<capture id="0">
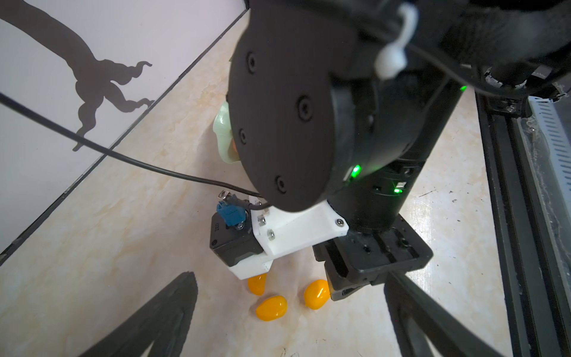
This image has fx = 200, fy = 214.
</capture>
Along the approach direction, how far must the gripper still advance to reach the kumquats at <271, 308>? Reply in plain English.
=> 8.5cm.
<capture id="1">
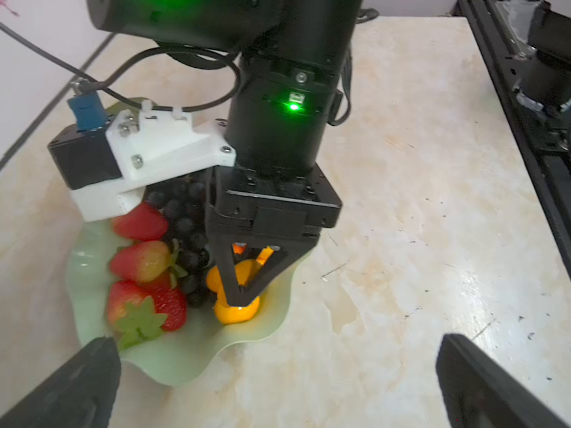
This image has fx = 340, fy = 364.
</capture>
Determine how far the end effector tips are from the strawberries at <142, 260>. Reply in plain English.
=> Looks like 23.8cm.
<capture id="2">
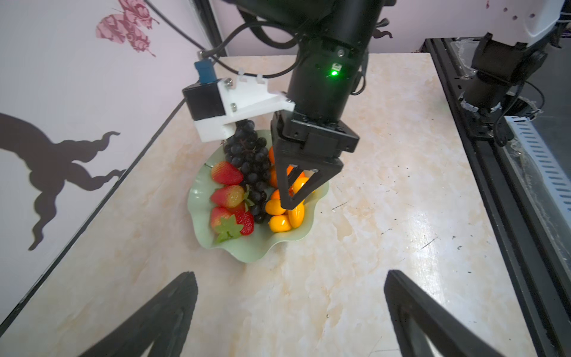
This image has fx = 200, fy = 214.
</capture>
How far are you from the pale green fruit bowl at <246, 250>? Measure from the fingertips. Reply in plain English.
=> I'd put it at 20.6cm.
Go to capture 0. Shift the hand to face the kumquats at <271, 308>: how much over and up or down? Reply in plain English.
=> Correction is 1.9cm to the left and 16.3cm down.
